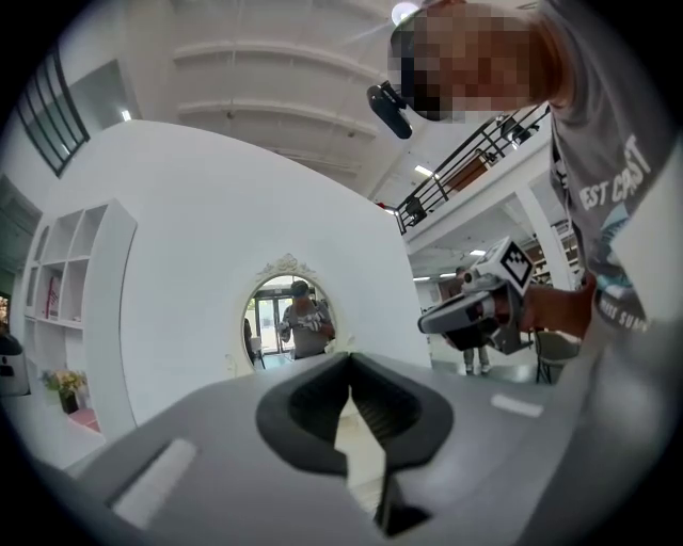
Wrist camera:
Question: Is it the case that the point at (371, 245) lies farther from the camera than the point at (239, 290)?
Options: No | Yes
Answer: Yes

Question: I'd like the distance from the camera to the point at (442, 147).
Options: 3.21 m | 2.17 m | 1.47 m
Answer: 3.21 m

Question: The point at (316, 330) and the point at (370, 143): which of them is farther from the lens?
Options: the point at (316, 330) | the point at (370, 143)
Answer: the point at (370, 143)

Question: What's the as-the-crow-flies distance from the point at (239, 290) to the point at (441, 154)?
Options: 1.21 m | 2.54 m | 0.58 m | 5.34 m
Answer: 5.34 m

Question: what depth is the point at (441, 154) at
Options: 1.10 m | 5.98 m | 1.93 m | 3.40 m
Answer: 3.40 m

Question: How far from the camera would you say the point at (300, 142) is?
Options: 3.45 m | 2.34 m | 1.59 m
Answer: 3.45 m

